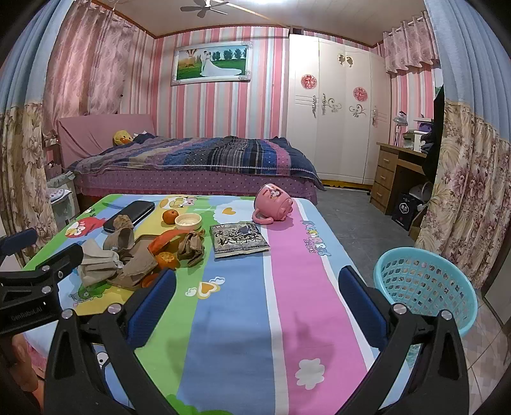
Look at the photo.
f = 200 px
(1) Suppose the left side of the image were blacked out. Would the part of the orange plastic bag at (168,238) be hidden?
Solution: Yes.
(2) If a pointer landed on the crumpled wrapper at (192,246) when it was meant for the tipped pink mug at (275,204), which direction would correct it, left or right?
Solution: Right.
